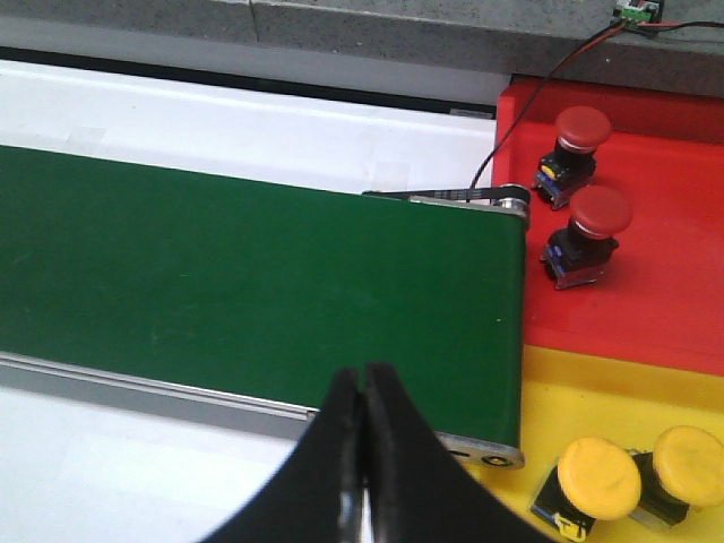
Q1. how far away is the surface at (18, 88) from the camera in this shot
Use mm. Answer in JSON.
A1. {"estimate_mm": 542}

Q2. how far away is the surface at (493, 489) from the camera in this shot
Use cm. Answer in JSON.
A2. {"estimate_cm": 33.7}

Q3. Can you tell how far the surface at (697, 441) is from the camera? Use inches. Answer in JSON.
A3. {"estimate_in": 10.9}

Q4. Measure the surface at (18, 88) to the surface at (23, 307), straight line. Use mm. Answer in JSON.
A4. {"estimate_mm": 313}

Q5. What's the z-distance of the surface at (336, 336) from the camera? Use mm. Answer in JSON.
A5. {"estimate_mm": 319}

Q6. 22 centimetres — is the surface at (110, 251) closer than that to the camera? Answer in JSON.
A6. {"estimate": false}

